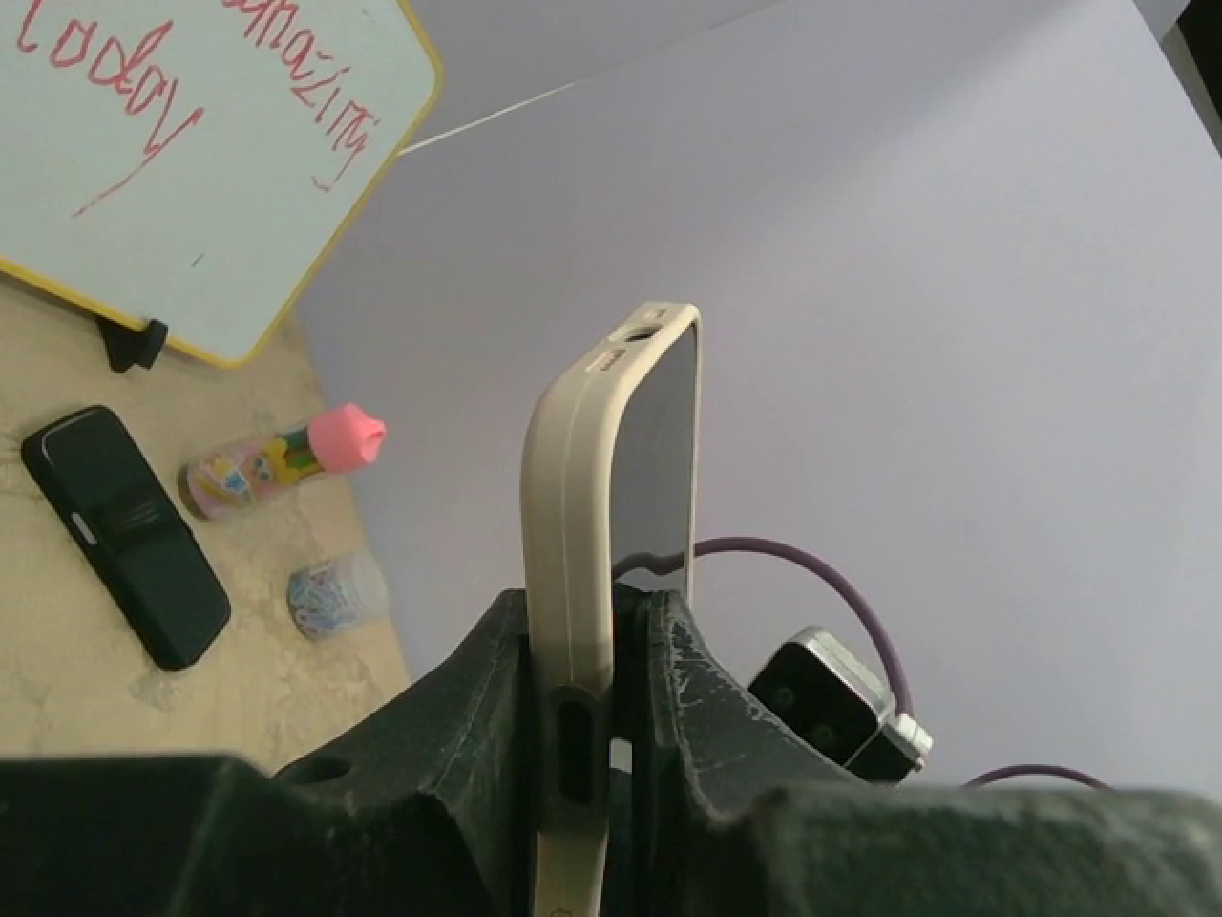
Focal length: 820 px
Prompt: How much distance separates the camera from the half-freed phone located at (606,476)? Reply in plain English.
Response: It's about 10 centimeters away.

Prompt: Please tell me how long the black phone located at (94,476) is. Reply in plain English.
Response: That's around 15 centimeters.

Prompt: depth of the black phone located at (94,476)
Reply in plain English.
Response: Close to 44 centimeters.

